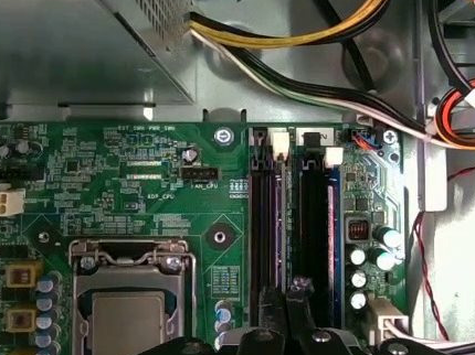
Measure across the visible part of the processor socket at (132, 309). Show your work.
True size ≈ 5.1 cm
Edge pixels: (72, 311), (196, 307)
Size in pixels = √((196 - 72)² + (311 - 307)²) = 124 px
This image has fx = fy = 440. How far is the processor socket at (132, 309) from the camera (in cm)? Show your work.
Depth = focal length × true size / size in pixels = 440 × 5.1 / 124 = 18.1 cm
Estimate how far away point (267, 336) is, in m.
0.11
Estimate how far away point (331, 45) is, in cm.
20.7
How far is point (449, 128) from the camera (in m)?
0.17
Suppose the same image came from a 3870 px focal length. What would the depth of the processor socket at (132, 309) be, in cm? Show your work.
Depth = focal length × true size / size in pixels = 3870 × 5.1 / 124 = 159.2 cm
